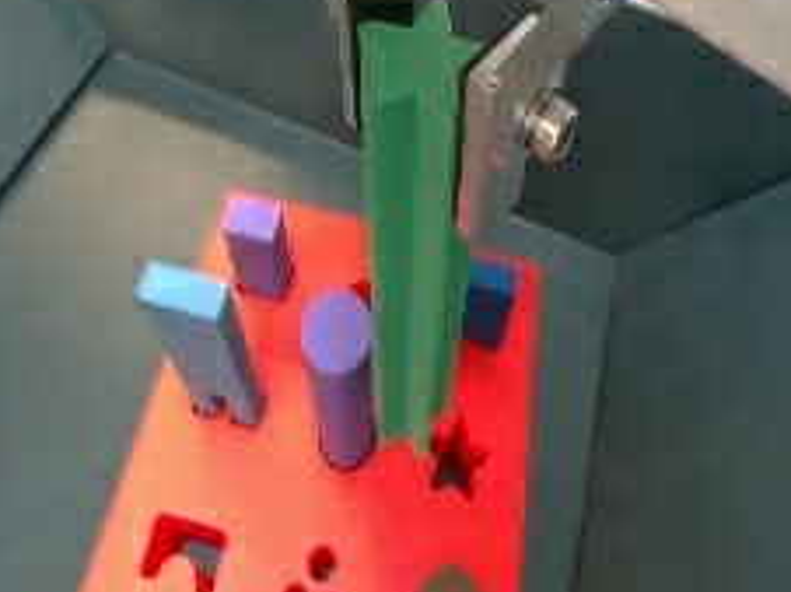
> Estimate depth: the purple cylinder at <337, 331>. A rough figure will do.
It's 25 centimetres away.
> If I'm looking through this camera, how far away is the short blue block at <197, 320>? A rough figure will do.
Around 25 centimetres.
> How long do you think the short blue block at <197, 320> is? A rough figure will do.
It comes to about 10 centimetres.
